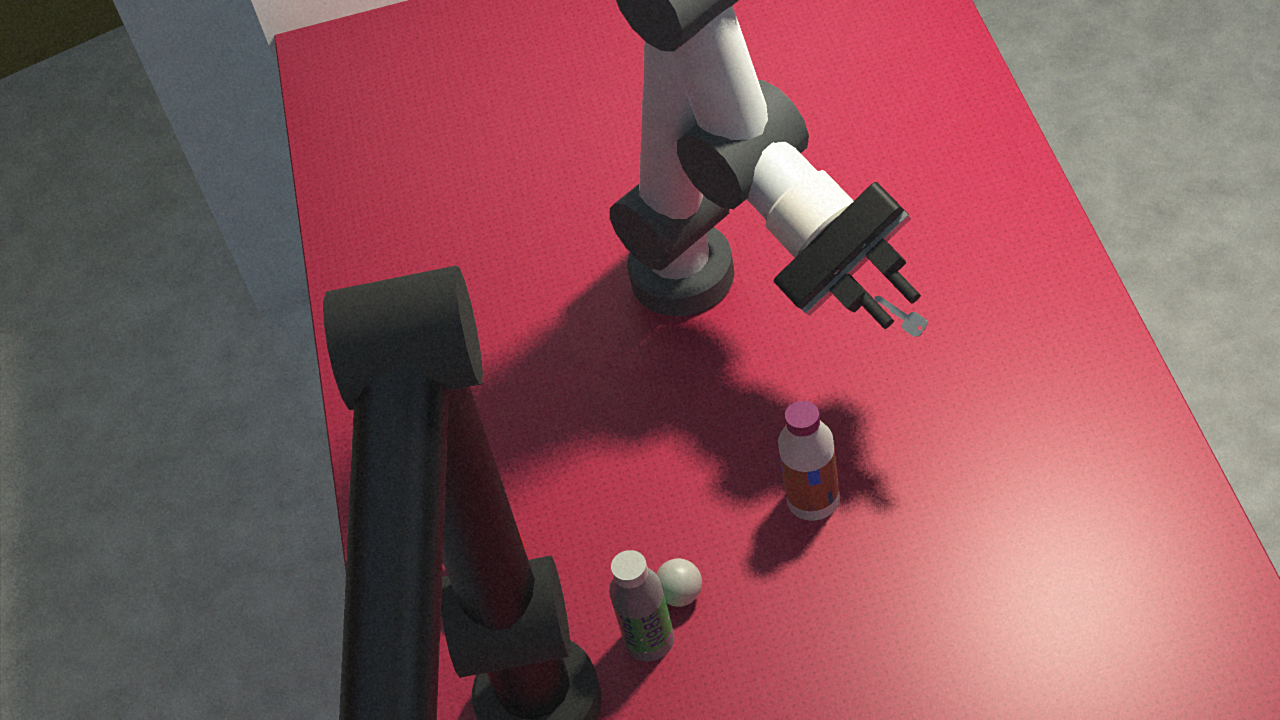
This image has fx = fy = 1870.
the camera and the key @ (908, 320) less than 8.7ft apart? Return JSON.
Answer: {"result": true}
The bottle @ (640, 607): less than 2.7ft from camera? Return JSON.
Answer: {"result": false}
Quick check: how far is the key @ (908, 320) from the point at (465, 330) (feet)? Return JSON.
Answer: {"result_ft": 1.7}
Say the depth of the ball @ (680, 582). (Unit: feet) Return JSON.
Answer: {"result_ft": 5.4}
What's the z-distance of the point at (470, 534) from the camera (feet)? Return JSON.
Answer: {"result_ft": 4.6}
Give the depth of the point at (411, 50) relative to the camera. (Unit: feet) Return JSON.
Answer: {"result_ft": 7.4}
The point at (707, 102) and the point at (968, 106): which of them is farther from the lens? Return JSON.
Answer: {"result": "point at (968, 106)"}
